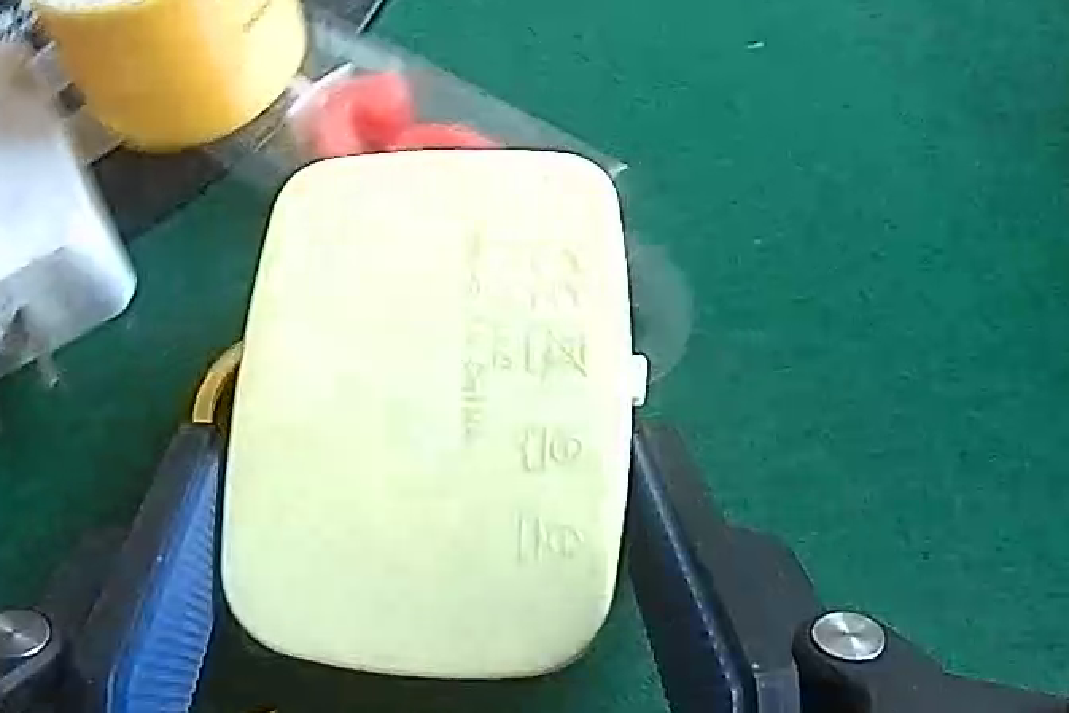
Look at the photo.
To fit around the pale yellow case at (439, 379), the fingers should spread 43 mm.
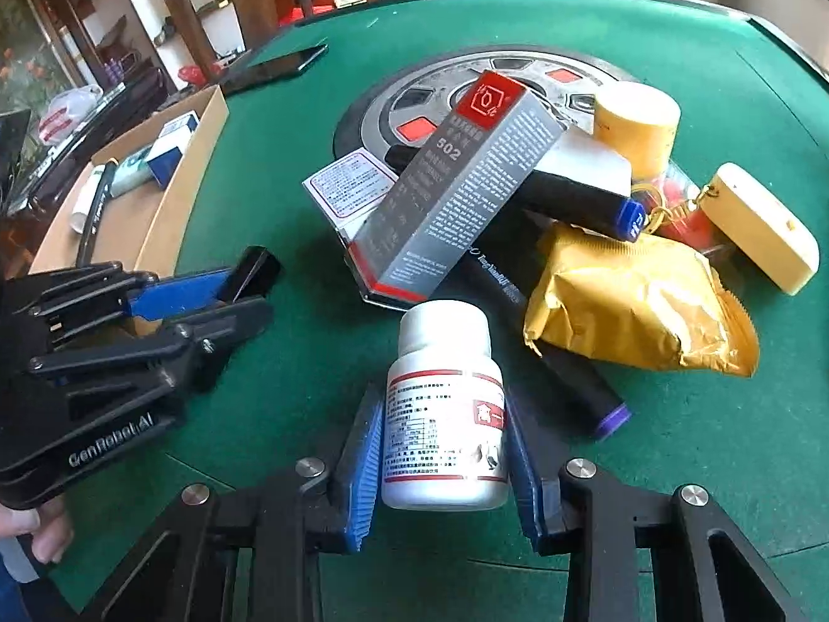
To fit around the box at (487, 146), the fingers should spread 34 mm.
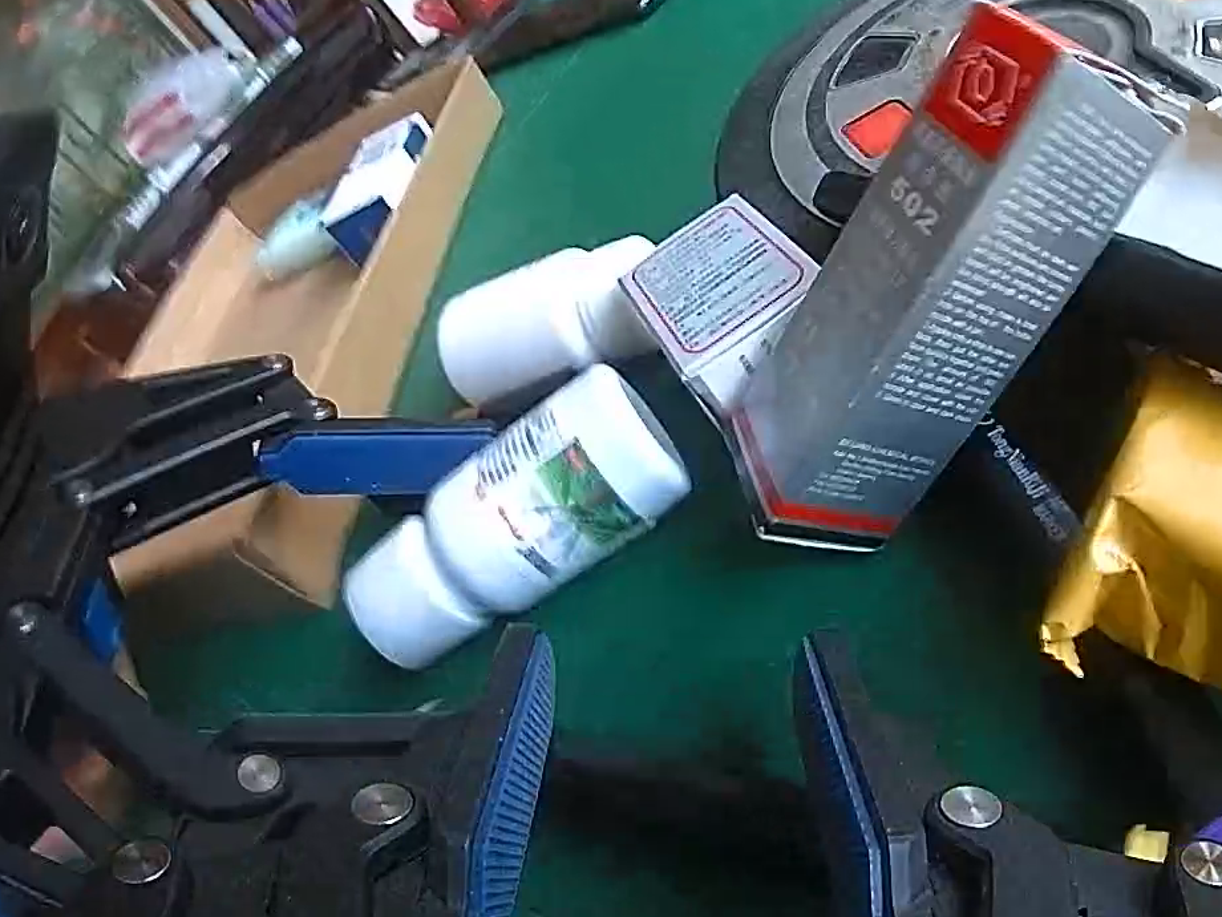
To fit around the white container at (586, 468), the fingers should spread 32 mm.
